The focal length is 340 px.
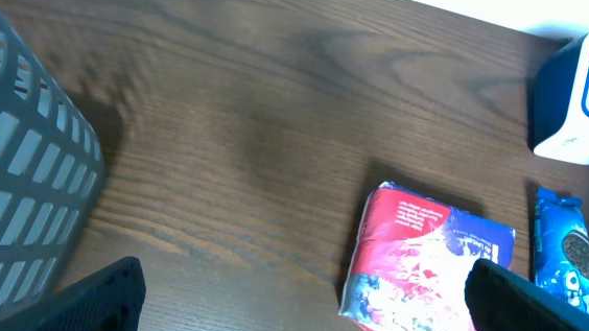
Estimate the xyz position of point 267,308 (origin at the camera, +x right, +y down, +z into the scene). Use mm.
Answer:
(-24, 129, 310)

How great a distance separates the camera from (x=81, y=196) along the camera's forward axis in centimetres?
28.6

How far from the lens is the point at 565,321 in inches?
2.42

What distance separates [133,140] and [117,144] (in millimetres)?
15

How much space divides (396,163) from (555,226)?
168 mm

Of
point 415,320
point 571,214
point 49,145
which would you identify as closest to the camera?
point 49,145

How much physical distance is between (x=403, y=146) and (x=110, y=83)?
31.4 centimetres

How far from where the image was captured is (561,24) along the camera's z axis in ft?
1.328

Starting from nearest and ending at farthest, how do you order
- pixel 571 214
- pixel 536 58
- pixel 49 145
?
pixel 49 145 < pixel 571 214 < pixel 536 58

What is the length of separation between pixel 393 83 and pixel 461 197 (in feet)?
0.487

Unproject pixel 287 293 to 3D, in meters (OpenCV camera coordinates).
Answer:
(-0.006, 0.118, 0.315)

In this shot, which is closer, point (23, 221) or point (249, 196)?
point (23, 221)

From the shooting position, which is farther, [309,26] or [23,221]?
[309,26]

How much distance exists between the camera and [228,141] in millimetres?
345

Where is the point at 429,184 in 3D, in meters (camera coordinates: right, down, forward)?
(0.146, 0.020, 0.361)

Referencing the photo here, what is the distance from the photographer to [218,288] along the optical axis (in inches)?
12.17

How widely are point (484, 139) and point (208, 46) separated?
0.329 meters

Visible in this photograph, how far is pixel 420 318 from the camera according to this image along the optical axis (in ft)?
0.865

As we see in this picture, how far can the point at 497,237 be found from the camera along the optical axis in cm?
29.1

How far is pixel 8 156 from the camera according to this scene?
0.186 m

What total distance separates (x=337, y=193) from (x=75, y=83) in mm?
285

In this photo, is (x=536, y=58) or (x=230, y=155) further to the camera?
(x=536, y=58)

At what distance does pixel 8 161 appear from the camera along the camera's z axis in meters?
0.187
